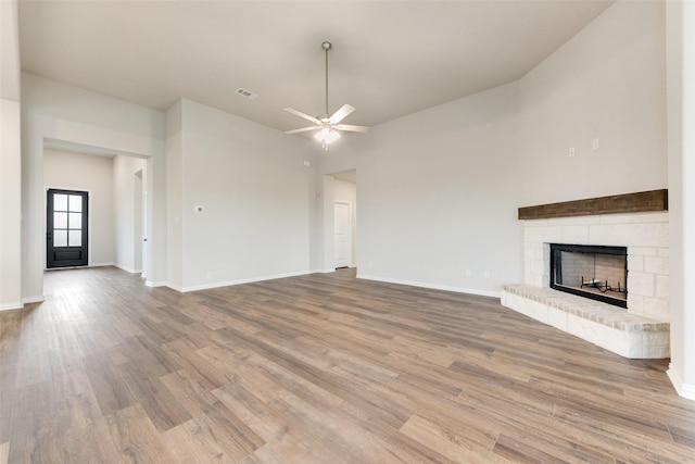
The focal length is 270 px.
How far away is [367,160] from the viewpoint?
20.7 ft

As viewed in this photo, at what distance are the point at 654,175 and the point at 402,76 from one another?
3.19 m

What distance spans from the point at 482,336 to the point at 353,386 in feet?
5.42

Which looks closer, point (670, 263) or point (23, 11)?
point (670, 263)

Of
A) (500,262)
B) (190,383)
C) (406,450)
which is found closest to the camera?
(406,450)

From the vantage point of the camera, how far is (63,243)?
825 centimetres

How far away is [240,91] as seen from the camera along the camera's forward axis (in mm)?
4648

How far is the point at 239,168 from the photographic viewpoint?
580 cm

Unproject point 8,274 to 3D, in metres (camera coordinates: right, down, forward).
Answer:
(-4.81, 0.60, 3.85)

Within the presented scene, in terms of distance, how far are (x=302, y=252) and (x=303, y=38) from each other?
482cm

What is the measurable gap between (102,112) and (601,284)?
26.1 feet

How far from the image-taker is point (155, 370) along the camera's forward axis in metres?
2.21

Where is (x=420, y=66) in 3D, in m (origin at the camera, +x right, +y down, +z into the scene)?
(1.06, -2.38, 3.92)

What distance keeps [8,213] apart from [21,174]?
617 mm

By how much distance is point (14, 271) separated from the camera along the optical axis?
12.8ft

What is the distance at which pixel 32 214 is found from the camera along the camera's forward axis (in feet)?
13.9

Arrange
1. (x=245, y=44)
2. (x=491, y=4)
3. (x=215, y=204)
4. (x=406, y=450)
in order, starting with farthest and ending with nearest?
(x=215, y=204) → (x=245, y=44) → (x=491, y=4) → (x=406, y=450)

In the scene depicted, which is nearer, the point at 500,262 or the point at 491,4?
the point at 491,4

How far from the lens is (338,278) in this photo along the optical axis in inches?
253

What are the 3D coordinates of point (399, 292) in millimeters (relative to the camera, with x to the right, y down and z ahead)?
(926, 1092, 4879)

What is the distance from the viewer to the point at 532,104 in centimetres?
398

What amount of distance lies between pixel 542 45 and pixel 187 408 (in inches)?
206
